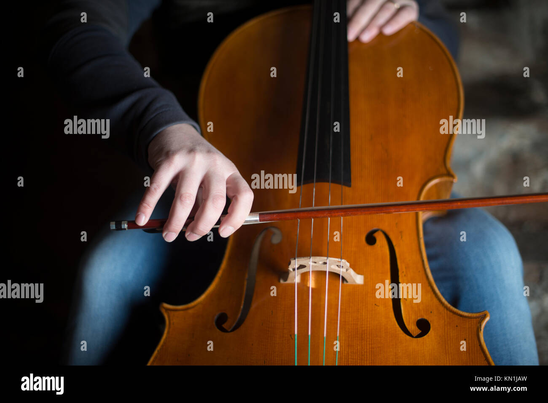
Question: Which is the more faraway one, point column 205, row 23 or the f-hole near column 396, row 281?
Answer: point column 205, row 23

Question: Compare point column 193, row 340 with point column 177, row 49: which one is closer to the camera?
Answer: point column 193, row 340

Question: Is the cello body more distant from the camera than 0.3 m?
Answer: yes

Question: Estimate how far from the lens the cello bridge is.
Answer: 0.565 m

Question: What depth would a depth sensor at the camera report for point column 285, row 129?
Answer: 0.709 m

